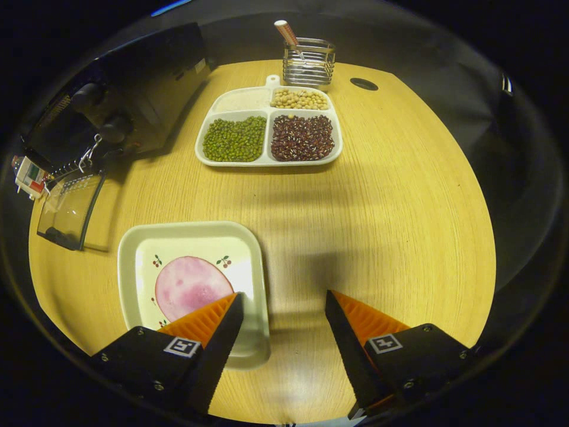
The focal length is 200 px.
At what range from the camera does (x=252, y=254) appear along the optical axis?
0.499 feet

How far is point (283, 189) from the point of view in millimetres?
178

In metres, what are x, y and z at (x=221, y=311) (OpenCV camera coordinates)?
(-0.043, 0.077, 0.110)

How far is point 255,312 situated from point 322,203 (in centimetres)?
12.4

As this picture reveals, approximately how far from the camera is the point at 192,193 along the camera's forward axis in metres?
0.179

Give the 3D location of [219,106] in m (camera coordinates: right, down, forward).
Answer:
(-0.084, -0.161, 0.203)

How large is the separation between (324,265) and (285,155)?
0.120 meters

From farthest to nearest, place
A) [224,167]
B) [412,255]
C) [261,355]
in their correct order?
[224,167], [412,255], [261,355]

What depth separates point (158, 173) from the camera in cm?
19.2

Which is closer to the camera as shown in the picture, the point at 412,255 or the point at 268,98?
the point at 412,255

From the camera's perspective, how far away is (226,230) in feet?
0.519

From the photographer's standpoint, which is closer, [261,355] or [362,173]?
[261,355]

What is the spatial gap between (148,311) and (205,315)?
10.1 cm

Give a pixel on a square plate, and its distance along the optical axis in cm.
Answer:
[130,261], 14.8 cm

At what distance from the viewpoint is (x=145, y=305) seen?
0.443 feet

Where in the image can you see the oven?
[137, 101]

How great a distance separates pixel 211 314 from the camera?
104mm

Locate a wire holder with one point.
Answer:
[308,62]

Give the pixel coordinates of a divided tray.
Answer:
(267, 161)

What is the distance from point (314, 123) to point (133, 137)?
0.208 m

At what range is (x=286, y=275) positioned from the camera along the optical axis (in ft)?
0.495
